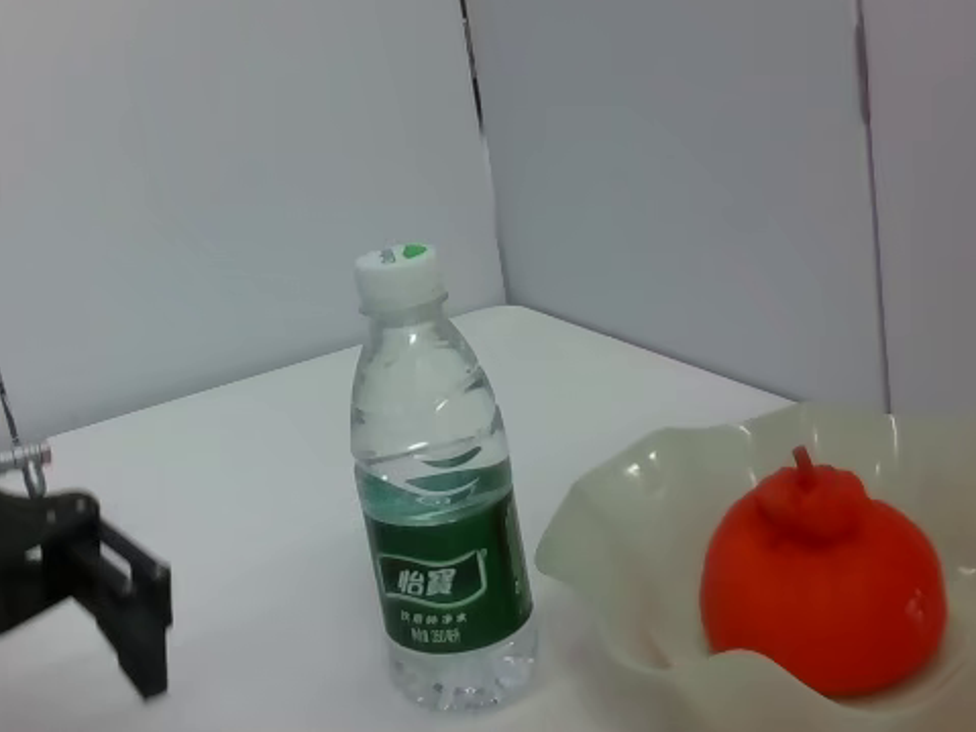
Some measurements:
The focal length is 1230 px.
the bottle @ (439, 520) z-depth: 44.9 centimetres
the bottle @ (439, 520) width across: 5.8 centimetres
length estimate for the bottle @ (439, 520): 18.0 centimetres
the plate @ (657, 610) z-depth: 49.6 centimetres
